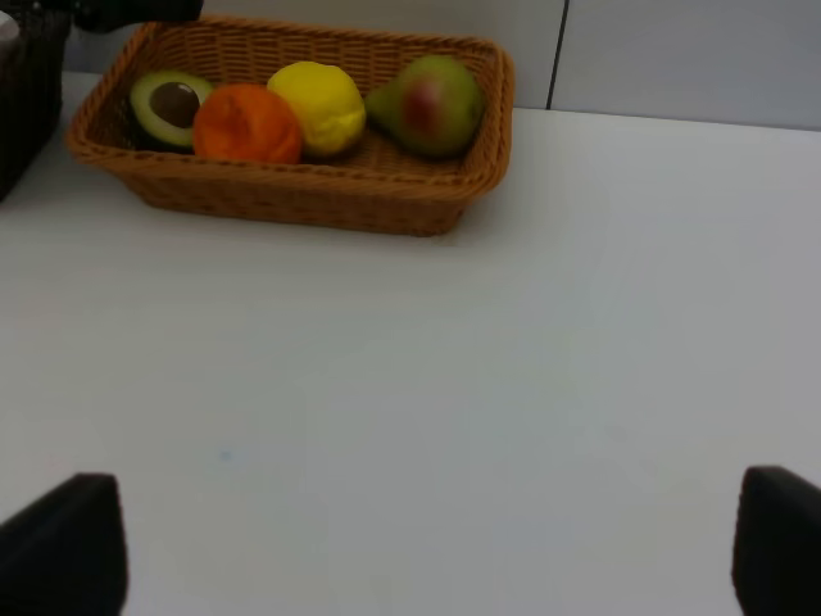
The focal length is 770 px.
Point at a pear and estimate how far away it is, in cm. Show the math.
Location: (431, 108)
Opposite edges: (399, 143), (463, 66)
Span in the image = √((463 − 399)² + (143 − 66)²) = 100 px
Physical span ≈ 7.2 cm
Depth = focal length × physical span ÷ span in the image = 770 × 7.2 ÷ 100 = 55.4 cm
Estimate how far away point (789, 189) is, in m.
0.577
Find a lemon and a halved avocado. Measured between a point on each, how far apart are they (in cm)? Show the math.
Lemon: pixel (321, 93), depth ≈ 54.7 cm
Halved avocado: pixel (167, 96), depth ≈ 53.9 cm
Gap in the image plane ≈ 10.5 cm
Depth gap = 54.7 − 53.9 = 0.8 cm
Distance = √(gap in the image plane² + depth gap²) = √(10.5² + 0.8²) = 10.5 cm
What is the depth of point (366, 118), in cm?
58.7
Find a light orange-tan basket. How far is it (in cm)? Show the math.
Location: (380, 189)
Opposite edges: (82, 106), (509, 141)
Span in the image = √((509 − 82)² + (141 − 106)²) = 428 px
Physical span ≈ 28.4 cm
Depth = focal length × physical span ÷ span in the image = 770 × 28.4 ÷ 428 = 51.1 cm
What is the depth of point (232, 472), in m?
0.399
